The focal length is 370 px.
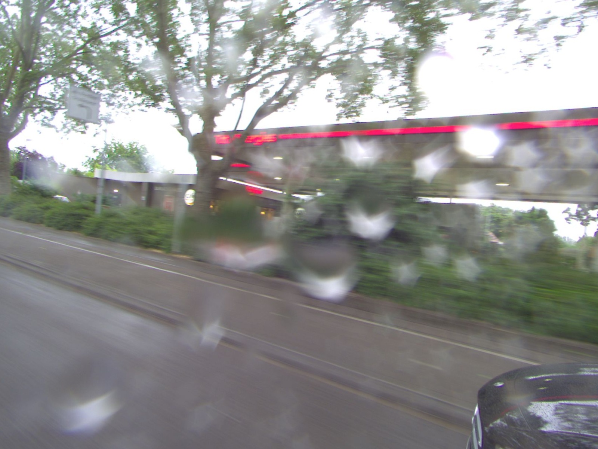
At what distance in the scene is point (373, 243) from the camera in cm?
899

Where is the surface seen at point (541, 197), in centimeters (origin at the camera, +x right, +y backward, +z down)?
(1571, -2332, -170)

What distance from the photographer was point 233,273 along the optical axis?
9488 mm

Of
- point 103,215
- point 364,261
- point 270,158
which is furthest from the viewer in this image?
point 270,158

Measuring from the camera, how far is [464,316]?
691cm

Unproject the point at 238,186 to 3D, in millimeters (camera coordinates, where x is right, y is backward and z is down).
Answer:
(-5430, -33737, -3259)

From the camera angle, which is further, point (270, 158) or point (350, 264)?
point (270, 158)

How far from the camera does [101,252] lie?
1099 centimetres

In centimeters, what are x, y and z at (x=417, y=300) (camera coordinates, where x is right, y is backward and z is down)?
(243, -743, 150)

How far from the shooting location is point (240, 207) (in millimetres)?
34878

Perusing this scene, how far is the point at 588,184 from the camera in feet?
59.8

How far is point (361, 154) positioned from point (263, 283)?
13.0 ft

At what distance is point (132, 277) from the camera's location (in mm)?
7778

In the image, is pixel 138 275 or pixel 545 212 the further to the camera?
pixel 545 212

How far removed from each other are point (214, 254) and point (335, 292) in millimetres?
3876

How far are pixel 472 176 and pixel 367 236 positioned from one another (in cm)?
1310

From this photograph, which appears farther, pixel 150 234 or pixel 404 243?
pixel 150 234

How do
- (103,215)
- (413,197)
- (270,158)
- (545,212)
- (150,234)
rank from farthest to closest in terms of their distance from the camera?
(545,212) > (270,158) > (103,215) > (150,234) > (413,197)

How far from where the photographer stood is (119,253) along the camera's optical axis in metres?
11.2

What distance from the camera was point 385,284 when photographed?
8.07m

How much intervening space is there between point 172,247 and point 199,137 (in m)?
7.15

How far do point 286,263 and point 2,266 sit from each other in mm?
6150

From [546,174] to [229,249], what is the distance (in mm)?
15370
